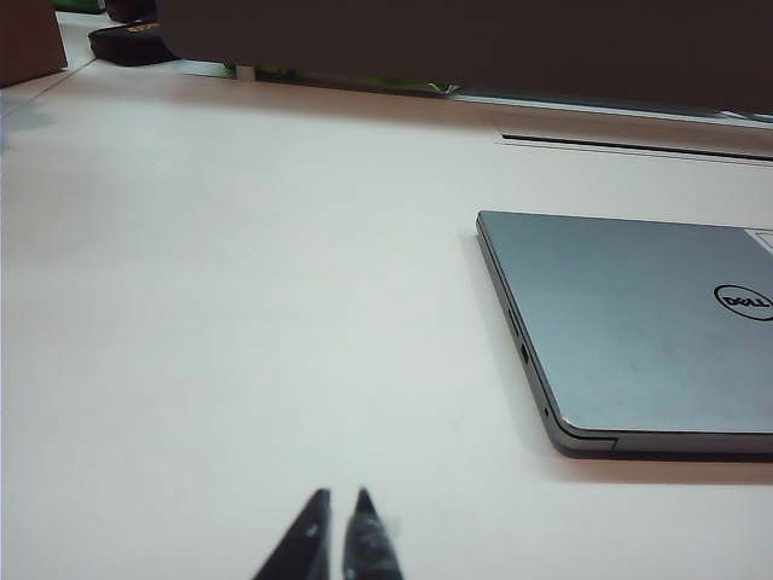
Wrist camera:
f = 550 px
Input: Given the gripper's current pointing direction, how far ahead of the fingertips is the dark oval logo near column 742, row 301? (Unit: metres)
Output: approx. 0.256 metres
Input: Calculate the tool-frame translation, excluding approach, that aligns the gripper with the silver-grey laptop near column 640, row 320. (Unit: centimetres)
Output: 15.7 centimetres to the right; 10.1 centimetres down
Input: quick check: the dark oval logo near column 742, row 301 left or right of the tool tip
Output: right
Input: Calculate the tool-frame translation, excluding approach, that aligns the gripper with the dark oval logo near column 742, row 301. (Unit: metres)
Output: 0.237 metres to the right; 0.105 metres down
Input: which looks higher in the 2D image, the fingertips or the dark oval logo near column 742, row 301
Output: the dark oval logo near column 742, row 301
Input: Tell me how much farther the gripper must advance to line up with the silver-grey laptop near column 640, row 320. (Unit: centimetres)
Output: approx. 22.5 centimetres
